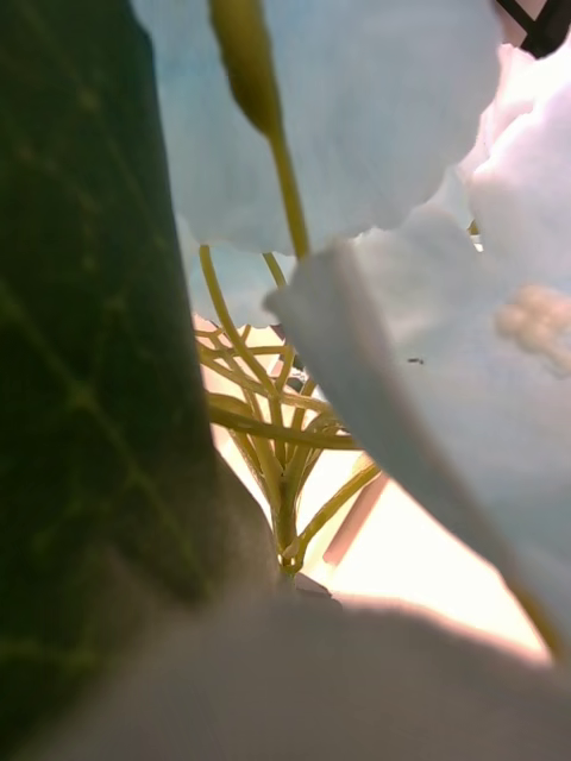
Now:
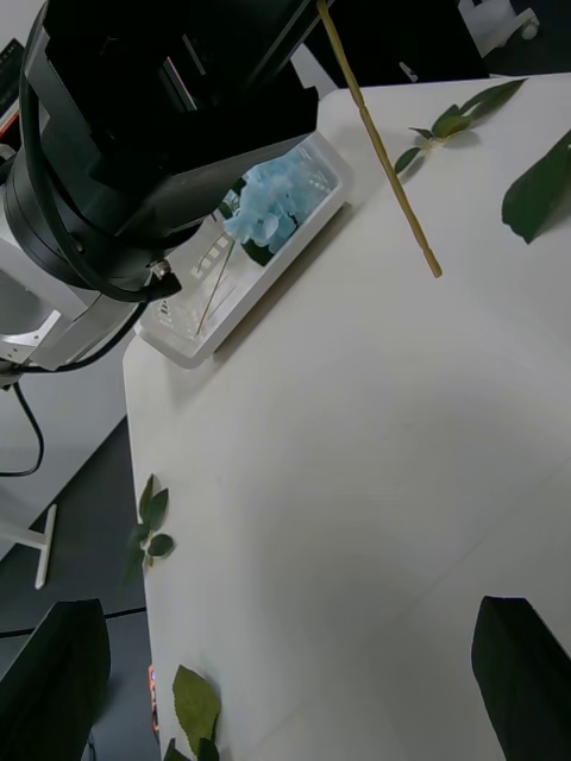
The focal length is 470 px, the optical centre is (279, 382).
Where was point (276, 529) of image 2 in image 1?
out of view
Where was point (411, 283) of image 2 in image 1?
out of view
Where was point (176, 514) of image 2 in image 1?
out of view
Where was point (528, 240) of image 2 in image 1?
out of view
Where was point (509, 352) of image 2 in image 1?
out of view
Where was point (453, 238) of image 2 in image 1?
out of view
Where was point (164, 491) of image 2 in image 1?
out of view
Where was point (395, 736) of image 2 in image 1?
out of view
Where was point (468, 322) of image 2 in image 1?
out of view
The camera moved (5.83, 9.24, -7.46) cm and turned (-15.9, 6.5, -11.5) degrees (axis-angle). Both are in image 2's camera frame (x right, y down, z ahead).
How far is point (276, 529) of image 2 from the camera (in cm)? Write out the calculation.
Match in image 1: out of view, so can't triangulate
Depth by eye ≈ 44.6 cm
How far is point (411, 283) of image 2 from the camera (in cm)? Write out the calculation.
Match in image 1: out of view, so can't triangulate
Depth by eye ≈ 48.0 cm
